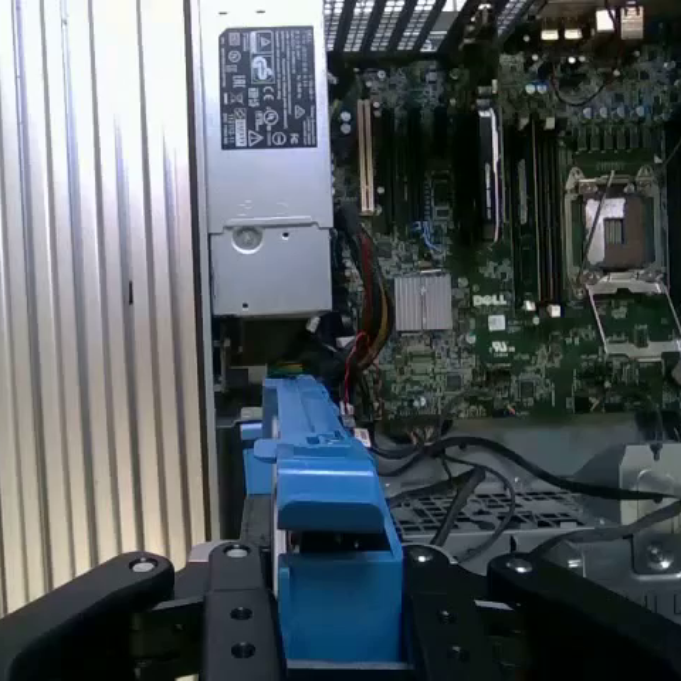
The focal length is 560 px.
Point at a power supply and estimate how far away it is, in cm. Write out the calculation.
Position in the image: (266, 155)
Opposite edges: (205, 160), (329, 154)
Apparent size = sqrt((329 - 205)^2 + (160 - 154)^2) = 124 px
Real size: about 6.5 cm
Distance = focal length * real size / apparent size = 560 * 6.5 / 124 = 29.4 cm
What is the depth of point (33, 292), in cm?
46.6
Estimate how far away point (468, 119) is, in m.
0.401
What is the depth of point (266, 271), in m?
0.292
